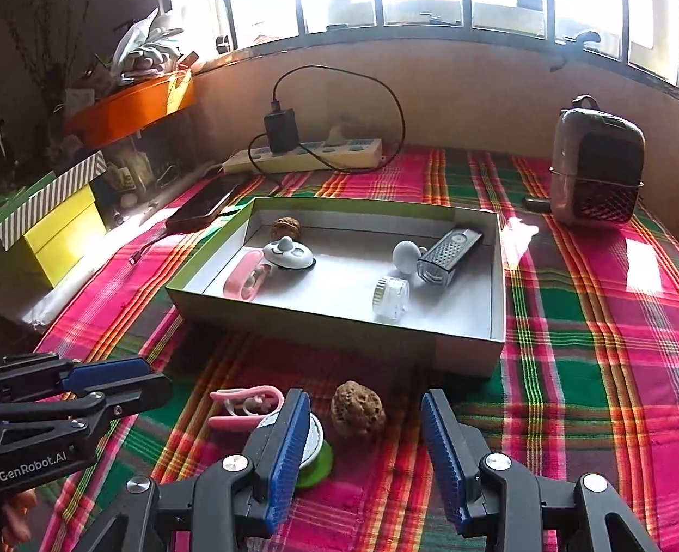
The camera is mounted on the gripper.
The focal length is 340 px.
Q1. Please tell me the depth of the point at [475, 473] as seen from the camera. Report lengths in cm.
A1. 6.5 centimetres from the camera.

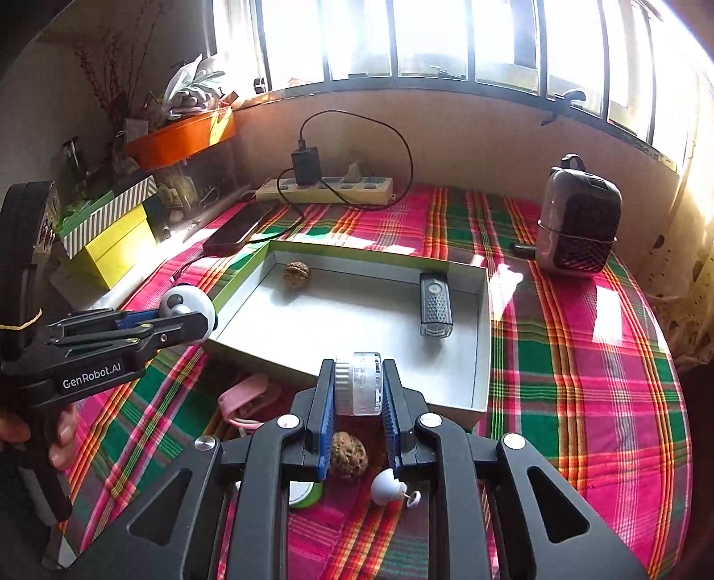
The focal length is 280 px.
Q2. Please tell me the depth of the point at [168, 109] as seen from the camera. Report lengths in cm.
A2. 33.6 centimetres from the camera.

